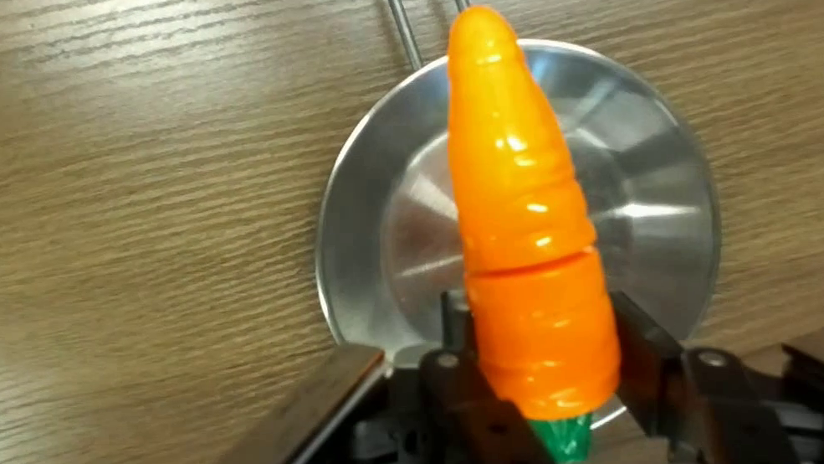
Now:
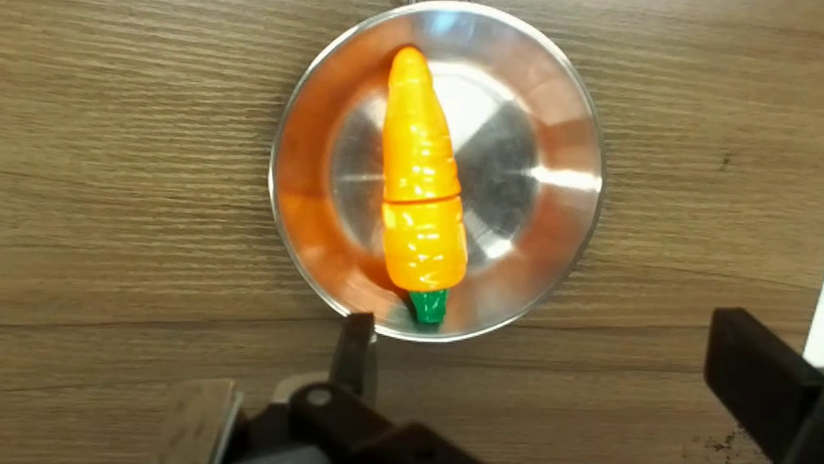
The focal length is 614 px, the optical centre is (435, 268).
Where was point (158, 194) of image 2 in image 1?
[217, 369]
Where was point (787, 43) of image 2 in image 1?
out of view
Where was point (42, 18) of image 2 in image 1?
[45, 229]
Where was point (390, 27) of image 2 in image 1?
[408, 99]
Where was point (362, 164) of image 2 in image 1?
[421, 258]
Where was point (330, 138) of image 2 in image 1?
[378, 246]
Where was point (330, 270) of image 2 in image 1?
hidden
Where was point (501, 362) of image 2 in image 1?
hidden
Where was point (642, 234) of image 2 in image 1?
[777, 225]
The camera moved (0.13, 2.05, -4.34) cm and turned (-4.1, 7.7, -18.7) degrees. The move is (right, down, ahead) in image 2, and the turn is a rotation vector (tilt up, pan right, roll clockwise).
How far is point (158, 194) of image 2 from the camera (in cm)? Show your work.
Same point in image 1: (217, 369)
Lens distortion: small
With the camera's turn undone = (217, 369) rotated by (4.1, -7.7, 18.7) degrees = (106, 237)
Disparity in x = 106 - 158 = -52 px
Pixels from centre = 106 - 435 = -329 px
Depth = (focal length * move right - pixels from centre * move ahead) / disparity = (614 * 0.13 - (-329) * (-4.34)) / (-52) = (79.82 - 1427.86) / (-52) = -1348.04 / (-52) = 25.9 cm
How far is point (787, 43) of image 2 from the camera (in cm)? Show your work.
Same point in image 1: out of view, so can't triangulate
Estimated depth ≈ 28.5 cm
